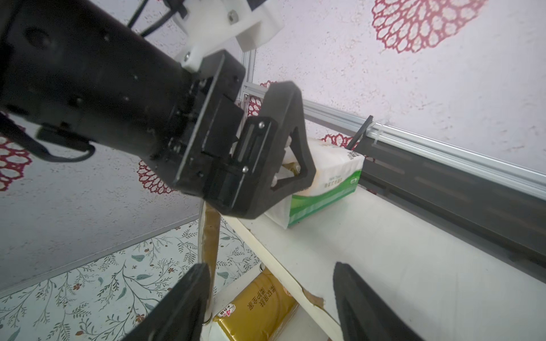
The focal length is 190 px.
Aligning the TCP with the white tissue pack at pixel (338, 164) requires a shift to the right.
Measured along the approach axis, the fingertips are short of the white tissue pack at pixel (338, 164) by 5 inches.
